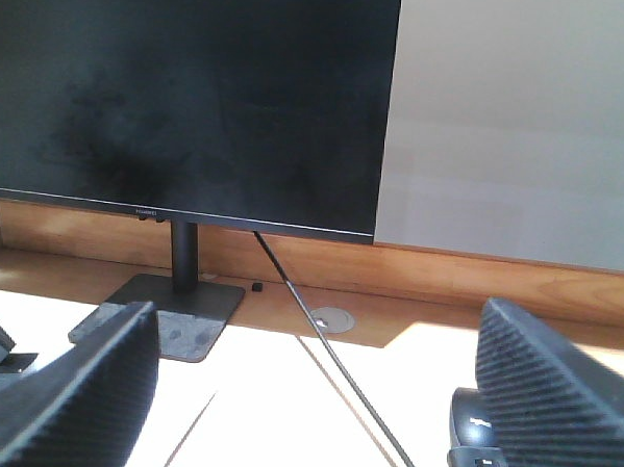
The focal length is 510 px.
The surface at x=497, y=391 is at a depth of 4.4 in.
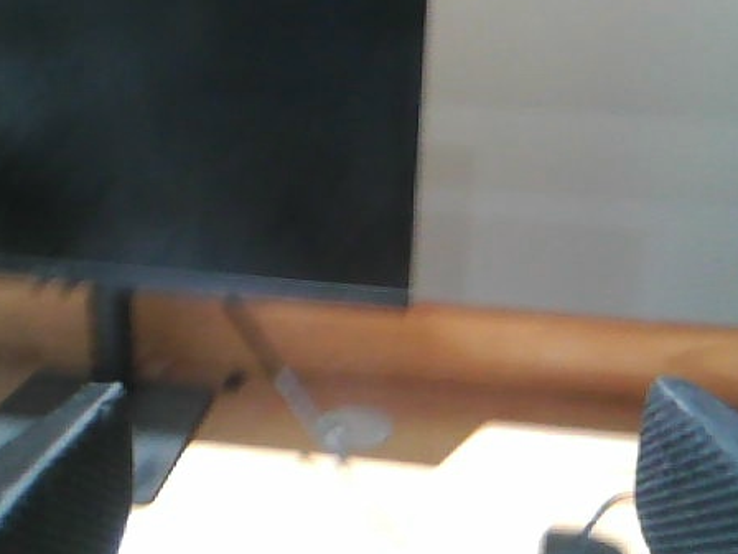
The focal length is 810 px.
The surface at x=25, y=375 is at a depth of 31.3 in.
